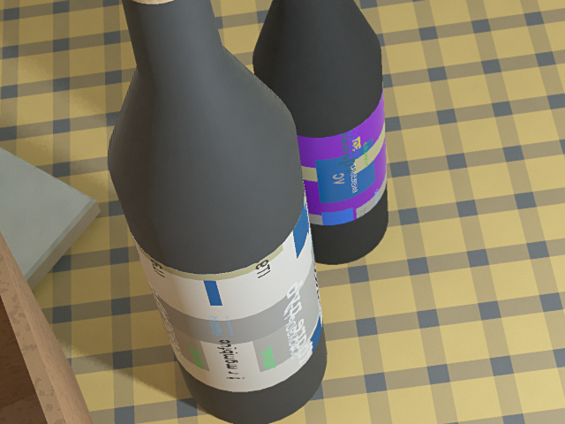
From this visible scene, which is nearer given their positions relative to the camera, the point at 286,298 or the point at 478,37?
the point at 286,298

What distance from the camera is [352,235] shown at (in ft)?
2.151

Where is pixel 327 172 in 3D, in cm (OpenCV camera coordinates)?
(2.2, -1.9, 60.5)

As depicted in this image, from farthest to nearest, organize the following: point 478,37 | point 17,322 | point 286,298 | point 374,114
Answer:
point 478,37 → point 374,114 → point 286,298 → point 17,322

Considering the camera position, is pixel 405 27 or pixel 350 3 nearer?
pixel 350 3

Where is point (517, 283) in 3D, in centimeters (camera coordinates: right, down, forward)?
(12.4, 3.8, 66.0)

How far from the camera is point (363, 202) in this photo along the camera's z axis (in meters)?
0.636

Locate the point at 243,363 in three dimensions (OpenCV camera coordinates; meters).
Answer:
(-0.018, 0.069, 0.572)

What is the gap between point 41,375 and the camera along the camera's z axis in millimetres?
464

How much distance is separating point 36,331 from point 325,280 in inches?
8.23

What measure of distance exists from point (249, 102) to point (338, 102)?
10.6 cm

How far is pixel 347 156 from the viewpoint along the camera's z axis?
59.7 cm

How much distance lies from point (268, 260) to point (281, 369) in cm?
9.5

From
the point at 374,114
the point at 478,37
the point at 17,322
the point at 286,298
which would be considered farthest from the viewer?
the point at 478,37

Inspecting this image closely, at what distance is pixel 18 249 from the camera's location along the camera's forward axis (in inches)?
26.91

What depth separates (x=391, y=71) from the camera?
74.7cm

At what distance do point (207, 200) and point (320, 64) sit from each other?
0.361ft

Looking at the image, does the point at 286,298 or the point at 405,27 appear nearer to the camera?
the point at 286,298

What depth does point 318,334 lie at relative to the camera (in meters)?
0.604

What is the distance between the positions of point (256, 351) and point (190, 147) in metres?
0.140

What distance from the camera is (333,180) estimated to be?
611 millimetres

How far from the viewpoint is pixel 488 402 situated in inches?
24.59

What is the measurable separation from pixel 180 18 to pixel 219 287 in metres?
0.137
